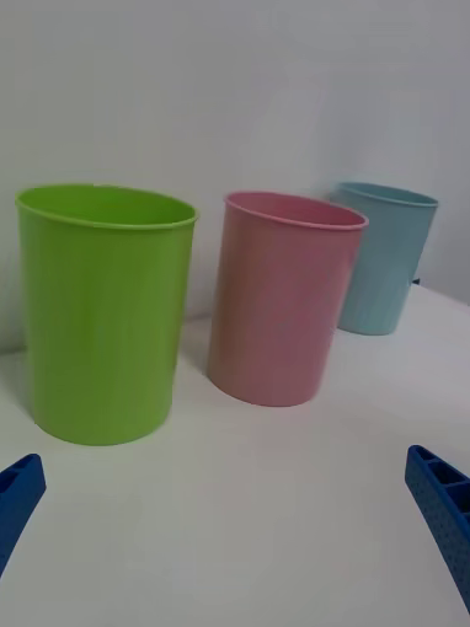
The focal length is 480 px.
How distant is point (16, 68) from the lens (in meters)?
0.485

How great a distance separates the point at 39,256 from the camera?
39.5cm

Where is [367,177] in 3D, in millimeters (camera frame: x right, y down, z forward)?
(236, -242, 871)

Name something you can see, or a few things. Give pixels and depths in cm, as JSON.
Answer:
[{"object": "light blue bin", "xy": [380, 260], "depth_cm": 75.2}, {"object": "green bin", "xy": [102, 314], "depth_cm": 40.4}, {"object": "pink bin", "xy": [281, 295], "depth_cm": 51.2}]

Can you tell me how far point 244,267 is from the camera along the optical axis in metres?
0.516

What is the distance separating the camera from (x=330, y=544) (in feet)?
1.257

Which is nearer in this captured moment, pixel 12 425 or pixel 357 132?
pixel 12 425

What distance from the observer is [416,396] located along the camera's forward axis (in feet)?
2.089

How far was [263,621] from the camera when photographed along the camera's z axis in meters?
0.314

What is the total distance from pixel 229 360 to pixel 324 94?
445 millimetres

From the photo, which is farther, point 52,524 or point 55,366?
point 55,366

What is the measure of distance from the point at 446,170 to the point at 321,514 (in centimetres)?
84.8

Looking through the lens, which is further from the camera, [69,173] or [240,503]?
[69,173]

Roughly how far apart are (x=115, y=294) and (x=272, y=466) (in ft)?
0.740

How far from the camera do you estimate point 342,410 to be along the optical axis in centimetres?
58.3

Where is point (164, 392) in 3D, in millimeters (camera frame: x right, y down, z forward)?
(-72, 81, 490)

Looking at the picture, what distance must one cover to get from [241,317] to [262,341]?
0.035 meters

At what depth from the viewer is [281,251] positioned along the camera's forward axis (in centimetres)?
49.0
